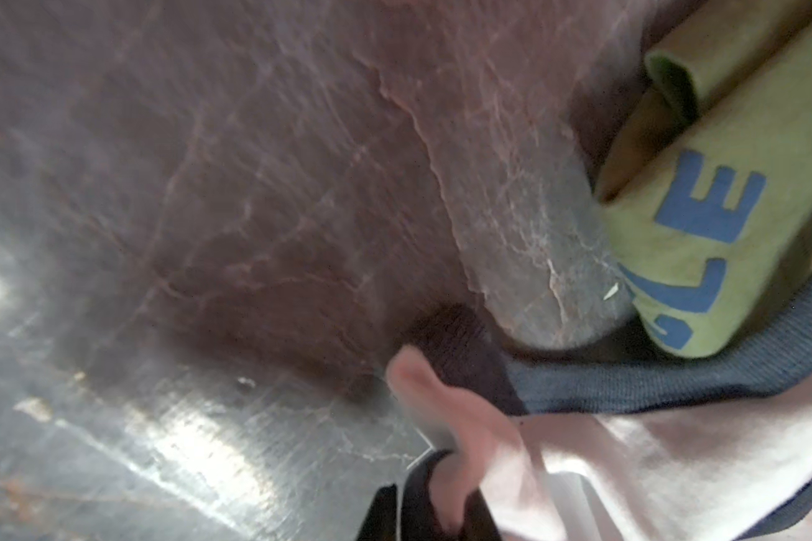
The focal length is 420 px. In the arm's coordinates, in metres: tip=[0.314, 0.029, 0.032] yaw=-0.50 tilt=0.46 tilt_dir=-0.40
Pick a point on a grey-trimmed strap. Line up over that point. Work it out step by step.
Grey-trimmed strap: at (579, 397)
Where the gripper would land: (384, 434)
Gap right in the image ≈ 0.061 m
Gap up in the image ≈ -0.003 m
Image right, in the arm's axes = (cos(yaw), sin(yaw)) = (cos(-0.50), sin(-0.50)) = (0.878, -0.479)
Image up, in the arm's axes = (-sin(yaw), cos(yaw)) = (0.479, 0.878)
Move = gap right × image right + gap up × image up = 0.061 × (0.878, -0.479) + (-0.003) × (0.479, 0.878) = (0.052, -0.032) m
Goal = tip + move = (0.314, 0.029) + (0.052, -0.032) = (0.366, -0.003) m
Length of the move = √(0.052² + (-0.032)²) = 0.061 m
Lined up already (within 0.02 m)? 0.061 ≥ 0.02, so no
